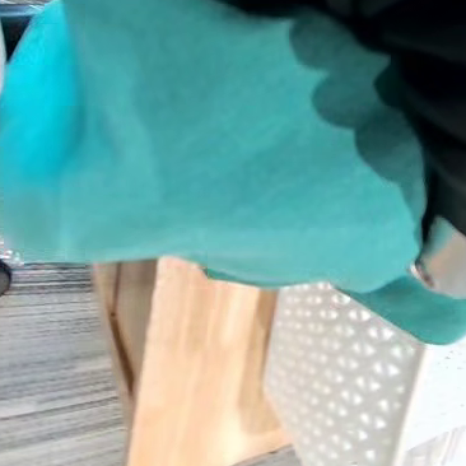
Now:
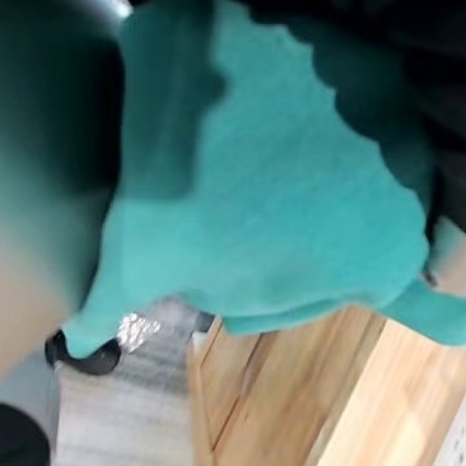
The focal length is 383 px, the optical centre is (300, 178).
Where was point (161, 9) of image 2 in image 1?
moved
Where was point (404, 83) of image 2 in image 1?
on the gripper
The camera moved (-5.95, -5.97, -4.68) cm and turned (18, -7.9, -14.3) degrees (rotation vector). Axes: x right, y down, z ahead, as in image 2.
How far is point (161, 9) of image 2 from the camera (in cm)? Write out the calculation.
Match in image 1: it moved, so can't triangulate
Depth ≈ 6.0 cm
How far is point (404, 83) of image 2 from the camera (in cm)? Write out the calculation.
Match in image 1: it moves with the camera, so can't triangulate
Depth ≈ 6.4 cm
